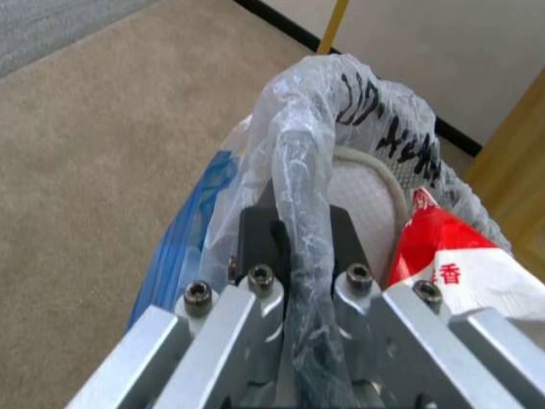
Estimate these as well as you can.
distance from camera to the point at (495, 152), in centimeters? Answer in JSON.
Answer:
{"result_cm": 109.2}
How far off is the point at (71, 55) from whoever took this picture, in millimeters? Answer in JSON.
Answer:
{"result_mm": 684}
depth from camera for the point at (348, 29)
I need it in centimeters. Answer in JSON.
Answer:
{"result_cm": 128.6}
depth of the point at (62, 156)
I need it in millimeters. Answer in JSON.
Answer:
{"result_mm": 521}
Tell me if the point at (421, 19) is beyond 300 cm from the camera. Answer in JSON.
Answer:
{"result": false}
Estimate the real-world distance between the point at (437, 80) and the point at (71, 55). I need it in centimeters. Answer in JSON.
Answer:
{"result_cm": 129.8}
